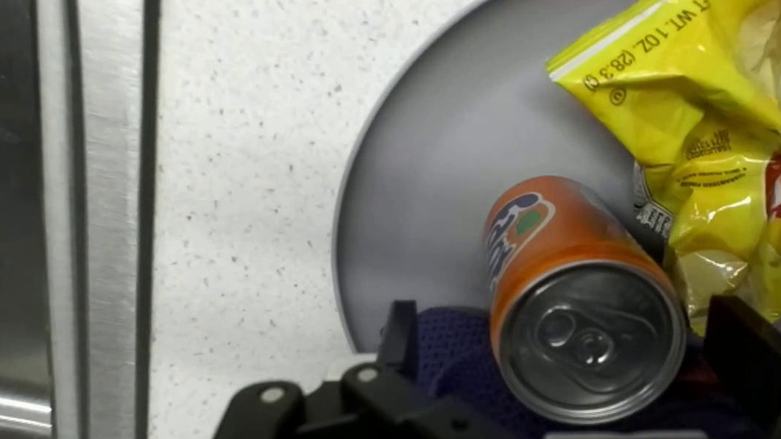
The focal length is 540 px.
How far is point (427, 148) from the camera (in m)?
0.235
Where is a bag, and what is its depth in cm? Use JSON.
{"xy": [743, 166], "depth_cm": 21.0}
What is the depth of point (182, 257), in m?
0.257
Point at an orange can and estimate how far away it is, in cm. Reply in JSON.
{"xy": [582, 297], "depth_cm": 15.2}
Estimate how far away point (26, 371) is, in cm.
30.4
